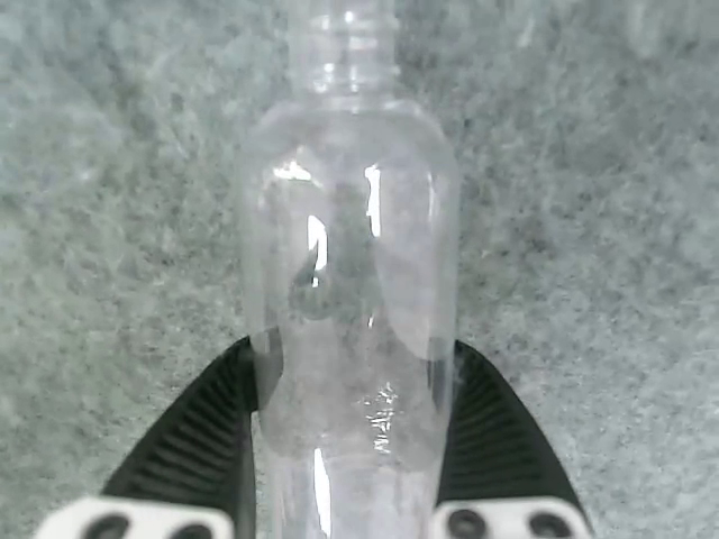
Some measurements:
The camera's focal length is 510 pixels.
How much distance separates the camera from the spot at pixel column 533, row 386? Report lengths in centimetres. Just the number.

13.7

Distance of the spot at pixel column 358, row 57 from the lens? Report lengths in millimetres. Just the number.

97

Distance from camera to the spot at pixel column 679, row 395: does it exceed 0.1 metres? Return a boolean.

True

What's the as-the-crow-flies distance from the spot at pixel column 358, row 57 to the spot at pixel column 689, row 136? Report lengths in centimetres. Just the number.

7.4

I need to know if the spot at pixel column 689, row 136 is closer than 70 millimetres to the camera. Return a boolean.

False

